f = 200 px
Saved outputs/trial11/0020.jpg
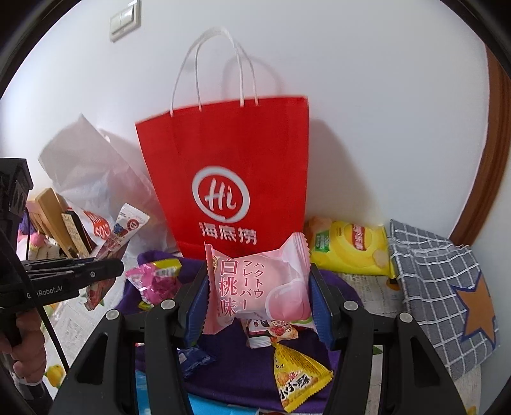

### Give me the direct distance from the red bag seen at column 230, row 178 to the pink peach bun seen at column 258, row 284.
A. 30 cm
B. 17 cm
B.

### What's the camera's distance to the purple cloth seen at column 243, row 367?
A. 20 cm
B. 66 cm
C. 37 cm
A.

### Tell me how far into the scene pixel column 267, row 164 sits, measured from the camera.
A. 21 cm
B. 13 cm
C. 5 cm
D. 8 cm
A.

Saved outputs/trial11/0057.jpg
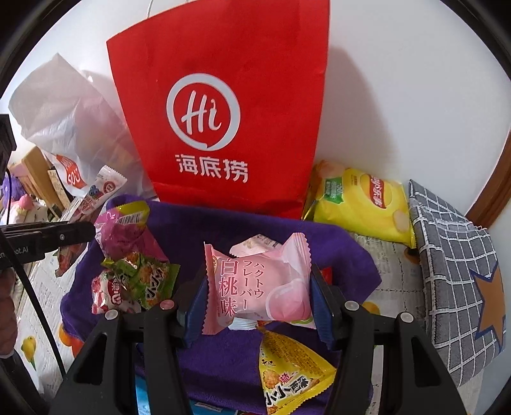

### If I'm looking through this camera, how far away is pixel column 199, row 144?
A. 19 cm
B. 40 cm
A.

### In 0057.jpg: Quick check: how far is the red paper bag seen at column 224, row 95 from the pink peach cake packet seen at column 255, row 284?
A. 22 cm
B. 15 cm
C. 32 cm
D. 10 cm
B.

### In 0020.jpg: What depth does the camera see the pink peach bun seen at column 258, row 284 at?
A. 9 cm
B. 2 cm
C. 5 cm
A.

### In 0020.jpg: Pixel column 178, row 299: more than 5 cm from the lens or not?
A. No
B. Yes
B.

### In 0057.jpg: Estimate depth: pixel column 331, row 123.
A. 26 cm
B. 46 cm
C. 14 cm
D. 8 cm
A.

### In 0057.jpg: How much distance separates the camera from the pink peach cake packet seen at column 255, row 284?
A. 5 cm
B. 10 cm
B.

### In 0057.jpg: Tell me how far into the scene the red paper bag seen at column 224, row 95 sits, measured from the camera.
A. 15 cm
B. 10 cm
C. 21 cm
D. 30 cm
A.

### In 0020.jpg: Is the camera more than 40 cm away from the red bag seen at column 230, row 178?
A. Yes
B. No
B.

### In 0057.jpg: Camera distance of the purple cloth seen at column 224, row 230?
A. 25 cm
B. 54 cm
A.

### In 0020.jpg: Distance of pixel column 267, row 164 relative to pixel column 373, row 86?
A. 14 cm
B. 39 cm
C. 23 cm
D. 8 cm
C.

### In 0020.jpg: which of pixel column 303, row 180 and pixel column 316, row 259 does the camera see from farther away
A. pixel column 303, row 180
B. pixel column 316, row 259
B.

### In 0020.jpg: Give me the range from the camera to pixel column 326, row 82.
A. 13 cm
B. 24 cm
B.

